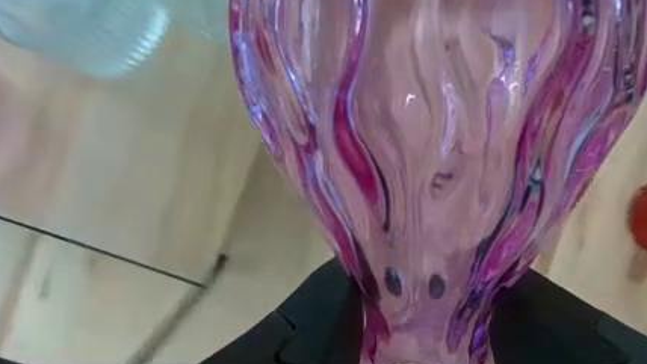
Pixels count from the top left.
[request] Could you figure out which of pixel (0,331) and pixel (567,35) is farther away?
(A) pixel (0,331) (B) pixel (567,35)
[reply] A
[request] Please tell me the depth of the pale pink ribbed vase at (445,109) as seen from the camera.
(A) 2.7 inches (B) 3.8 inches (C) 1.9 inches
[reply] A
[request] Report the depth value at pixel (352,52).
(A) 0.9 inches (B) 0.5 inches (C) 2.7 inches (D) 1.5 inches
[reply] C
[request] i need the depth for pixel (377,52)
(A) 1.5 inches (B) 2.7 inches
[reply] B
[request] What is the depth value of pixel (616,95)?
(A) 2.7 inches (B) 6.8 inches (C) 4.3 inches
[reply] A
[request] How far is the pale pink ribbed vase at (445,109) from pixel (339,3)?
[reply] 0.8 inches
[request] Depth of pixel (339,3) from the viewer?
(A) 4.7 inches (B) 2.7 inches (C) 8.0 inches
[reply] B
